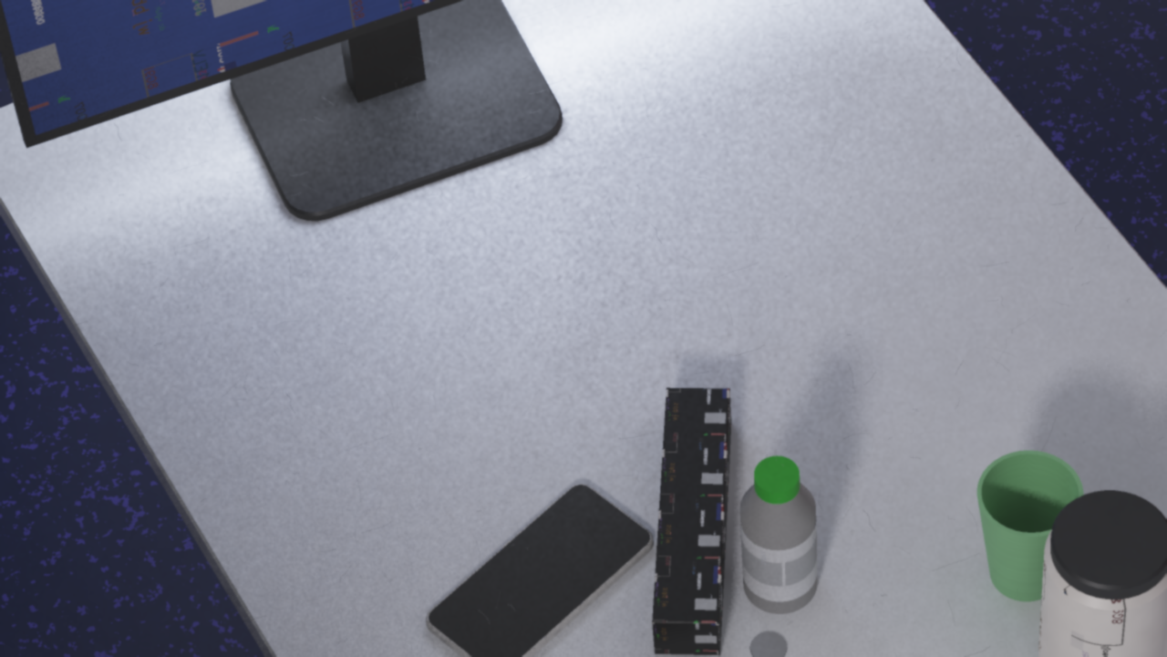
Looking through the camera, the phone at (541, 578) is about 8.6 ft away.
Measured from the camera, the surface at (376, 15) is 9.3 ft away.
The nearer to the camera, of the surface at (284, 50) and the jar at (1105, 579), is the jar at (1105, 579).
